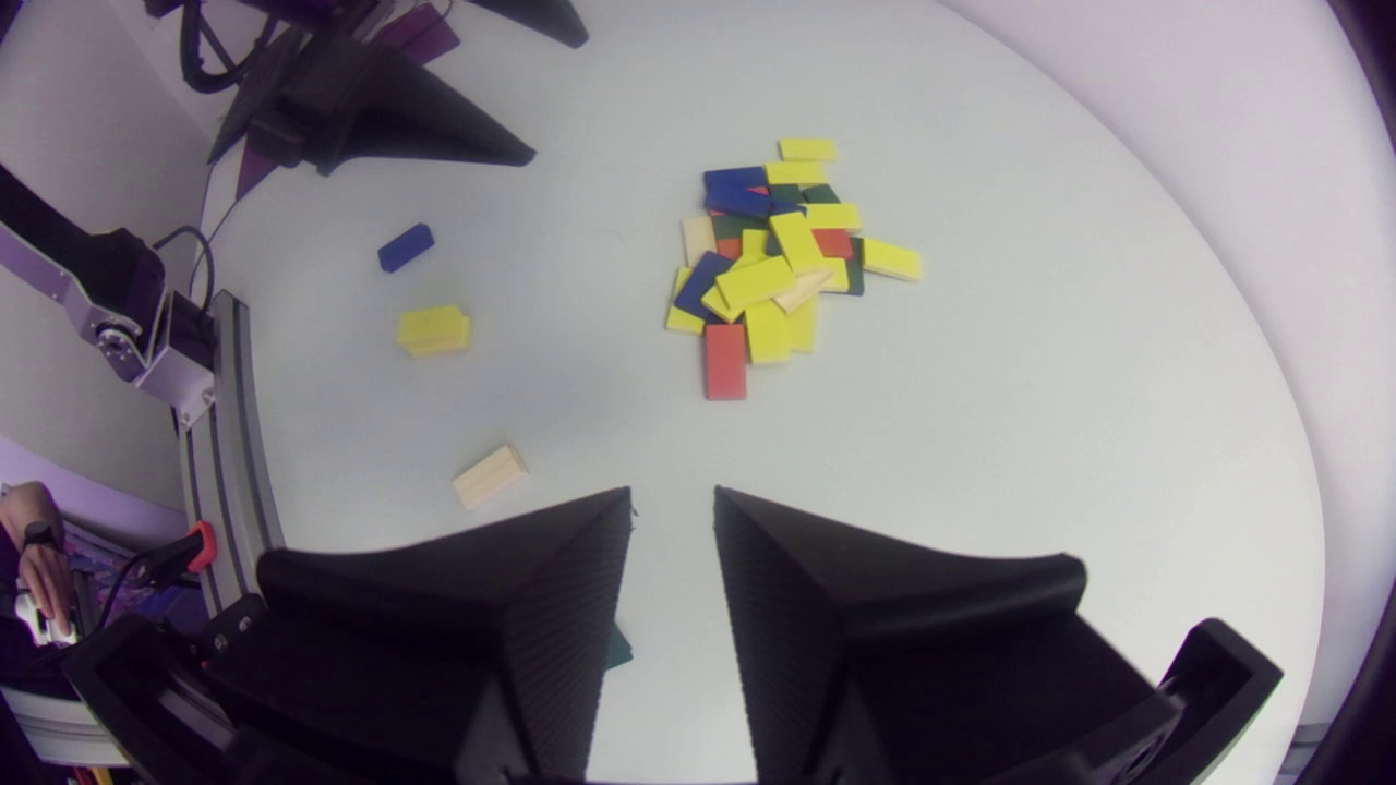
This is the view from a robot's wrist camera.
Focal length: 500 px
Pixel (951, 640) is 20.1 centimetres above the work surface.
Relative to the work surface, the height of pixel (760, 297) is 2.1 centimetres.
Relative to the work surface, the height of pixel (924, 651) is 20.0 centimetres.
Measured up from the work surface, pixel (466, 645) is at 20.6 centimetres.
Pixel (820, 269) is 1.9 centimetres above the work surface.
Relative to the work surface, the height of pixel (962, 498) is 0.0 centimetres.
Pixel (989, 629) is 20.2 centimetres above the work surface.
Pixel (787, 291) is 1.9 centimetres above the work surface.
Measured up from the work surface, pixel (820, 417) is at 0.0 centimetres.
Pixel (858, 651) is 20.1 centimetres above the work surface.
